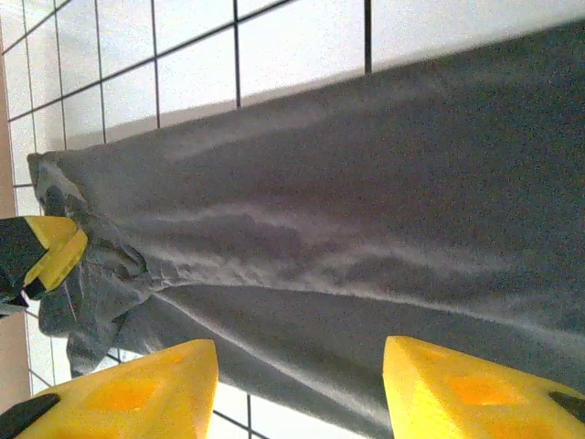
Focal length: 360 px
sensor-to-point at column 124, row 64 distance - 341 millimetres
3D distance between the point at column 218, row 302 and the point at column 224, row 280 - 24 millimetres
the point at column 259, row 190 depth - 246 millimetres
Euclidean distance the point at column 124, row 64 to the point at column 357, row 315 - 313 millimetres
the point at column 357, row 315 distance from lens - 208 millimetres
